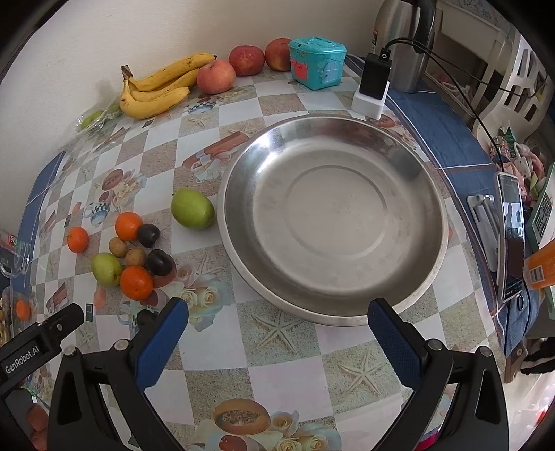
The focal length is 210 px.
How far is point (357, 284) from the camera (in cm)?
18.3
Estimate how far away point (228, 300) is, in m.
0.188
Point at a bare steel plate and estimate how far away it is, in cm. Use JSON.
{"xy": [333, 222], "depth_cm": 20.8}
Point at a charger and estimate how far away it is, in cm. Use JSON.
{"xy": [373, 80], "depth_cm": 21.5}
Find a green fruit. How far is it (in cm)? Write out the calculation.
Location: (193, 208)
Endpoints: (188, 228), (197, 190)
Size in the image = sqrt((197 - 188)**2 + (228 - 190)**2) = 39 px
Real size ~ 3.8 cm
Distance = focal length * real size / size in the image = 210 * 3.8 / 39 = 20.5 cm
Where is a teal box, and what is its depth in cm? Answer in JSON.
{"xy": [316, 62], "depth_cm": 24.4}
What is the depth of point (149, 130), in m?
0.291
